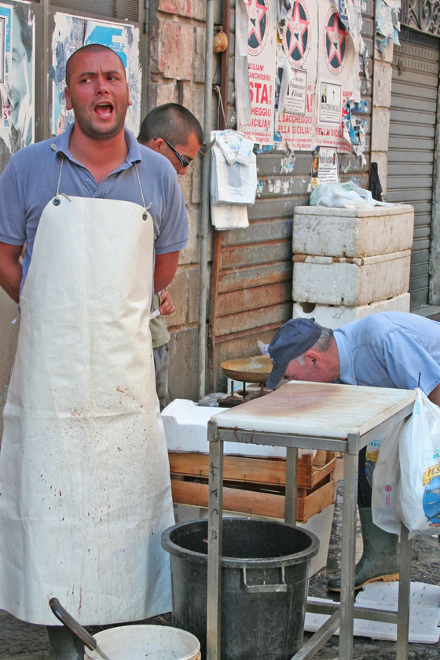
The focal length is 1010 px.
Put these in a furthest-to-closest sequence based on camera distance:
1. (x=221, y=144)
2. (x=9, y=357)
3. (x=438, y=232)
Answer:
(x=438, y=232), (x=221, y=144), (x=9, y=357)

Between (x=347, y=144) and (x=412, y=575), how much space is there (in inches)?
206

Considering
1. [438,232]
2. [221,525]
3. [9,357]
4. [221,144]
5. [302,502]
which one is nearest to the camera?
[221,525]

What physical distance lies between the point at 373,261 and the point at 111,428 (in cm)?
504

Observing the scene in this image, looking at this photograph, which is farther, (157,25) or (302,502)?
(157,25)

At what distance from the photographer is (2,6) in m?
5.02

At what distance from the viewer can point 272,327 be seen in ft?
25.8

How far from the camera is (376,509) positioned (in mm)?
3687

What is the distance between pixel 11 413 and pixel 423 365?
4.85 feet

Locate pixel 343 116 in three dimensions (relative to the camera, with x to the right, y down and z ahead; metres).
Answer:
(1.06, -1.82, 8.70)

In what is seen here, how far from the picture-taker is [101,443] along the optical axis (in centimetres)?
311

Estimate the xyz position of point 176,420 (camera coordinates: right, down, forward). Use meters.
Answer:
(-0.17, 0.36, 4.02)

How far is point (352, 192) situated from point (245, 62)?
162 centimetres

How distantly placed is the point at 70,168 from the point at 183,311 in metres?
3.52

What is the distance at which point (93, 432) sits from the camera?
3.10 m

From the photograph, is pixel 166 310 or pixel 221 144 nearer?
pixel 166 310

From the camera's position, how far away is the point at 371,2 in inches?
356

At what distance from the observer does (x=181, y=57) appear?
6.39m

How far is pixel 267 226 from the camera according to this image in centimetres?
758

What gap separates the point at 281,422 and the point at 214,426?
200 mm

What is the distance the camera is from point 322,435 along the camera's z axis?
2778mm

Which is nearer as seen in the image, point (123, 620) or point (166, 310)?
point (123, 620)

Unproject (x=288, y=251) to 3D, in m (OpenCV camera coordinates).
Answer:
(0.54, -0.61, 7.95)
